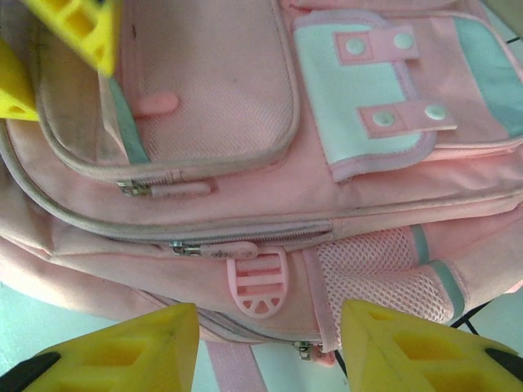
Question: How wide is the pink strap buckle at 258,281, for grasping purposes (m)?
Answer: 0.03 metres

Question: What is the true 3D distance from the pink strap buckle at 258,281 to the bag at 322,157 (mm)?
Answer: 77 millimetres

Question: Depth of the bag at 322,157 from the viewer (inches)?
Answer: 7 inches

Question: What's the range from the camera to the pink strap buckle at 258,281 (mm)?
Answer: 170 millimetres

